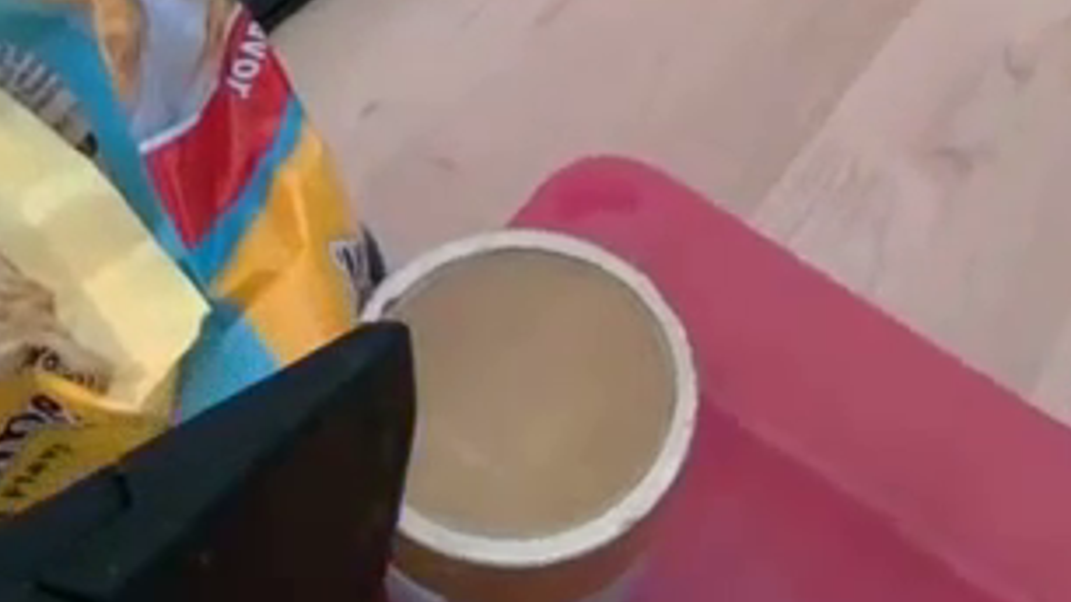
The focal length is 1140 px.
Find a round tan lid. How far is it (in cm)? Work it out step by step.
Pixel: (547, 334)
Edges: (513, 231), (563, 559)
Span in pixels = √((563 − 513)² + (559 − 231)²) = 332 px
True span ≈ 5.1 cm
Distance from the camera = focal length × true span / span in pixels = 1140 × 5.1 / 332 = 17.5 cm
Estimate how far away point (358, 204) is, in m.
0.325
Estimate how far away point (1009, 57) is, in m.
0.393
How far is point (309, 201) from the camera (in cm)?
17.4
